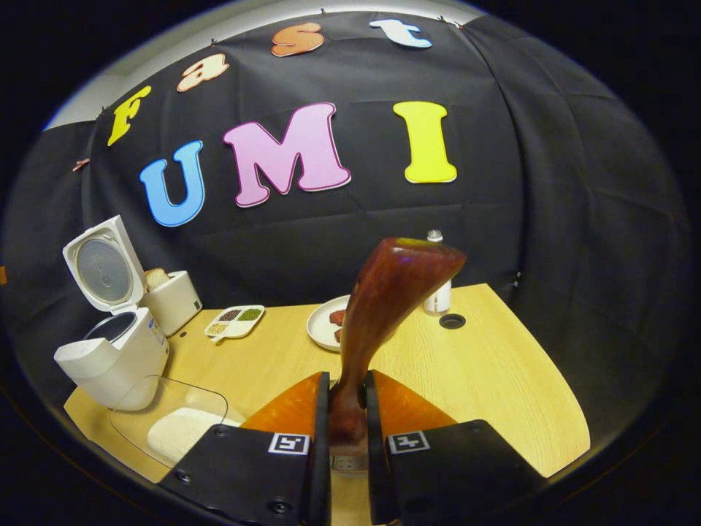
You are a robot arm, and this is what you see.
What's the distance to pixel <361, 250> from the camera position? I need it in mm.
around 683 millimeters
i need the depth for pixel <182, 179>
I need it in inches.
around 23.8 inches
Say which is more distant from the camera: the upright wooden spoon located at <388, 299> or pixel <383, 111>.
pixel <383, 111>
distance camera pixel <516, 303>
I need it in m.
around 0.694 meters
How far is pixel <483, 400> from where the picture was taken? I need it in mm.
around 229 millimeters
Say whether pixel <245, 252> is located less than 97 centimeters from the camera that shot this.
yes
